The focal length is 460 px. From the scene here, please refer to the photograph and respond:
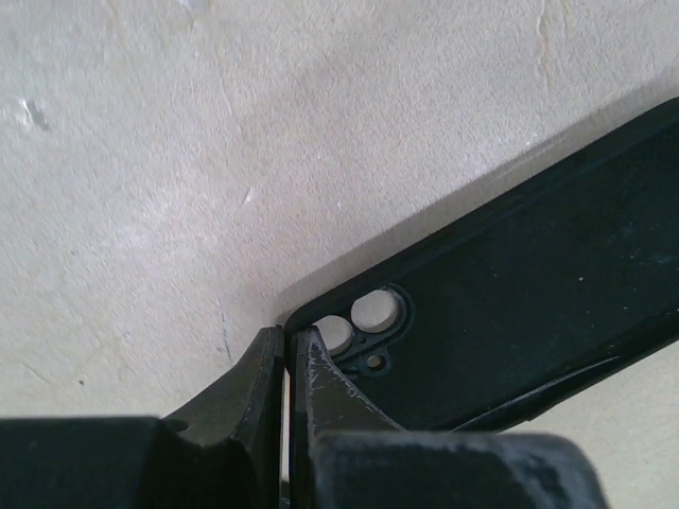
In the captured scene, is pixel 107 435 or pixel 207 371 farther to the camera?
pixel 207 371

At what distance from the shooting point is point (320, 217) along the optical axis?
14.2 centimetres

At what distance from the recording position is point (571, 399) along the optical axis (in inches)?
6.95

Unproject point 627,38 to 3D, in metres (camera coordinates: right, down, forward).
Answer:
(0.082, -0.062, 0.134)

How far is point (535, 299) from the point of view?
0.509ft

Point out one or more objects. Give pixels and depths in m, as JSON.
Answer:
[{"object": "empty black phone case", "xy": [561, 276], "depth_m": 0.154}]

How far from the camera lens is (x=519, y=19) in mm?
130

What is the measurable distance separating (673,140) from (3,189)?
202 mm

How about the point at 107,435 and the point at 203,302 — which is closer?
the point at 107,435

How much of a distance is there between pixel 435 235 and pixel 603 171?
5.4 cm

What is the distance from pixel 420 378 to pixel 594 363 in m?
0.063

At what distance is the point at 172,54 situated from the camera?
0.402 ft

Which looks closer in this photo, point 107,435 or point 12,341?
point 107,435

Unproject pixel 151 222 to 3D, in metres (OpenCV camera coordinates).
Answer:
(-0.058, -0.010, 0.137)

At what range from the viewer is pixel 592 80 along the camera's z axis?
137 mm

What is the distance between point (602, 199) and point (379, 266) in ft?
0.238

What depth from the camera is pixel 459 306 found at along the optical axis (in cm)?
15.4

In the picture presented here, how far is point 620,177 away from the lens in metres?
0.145
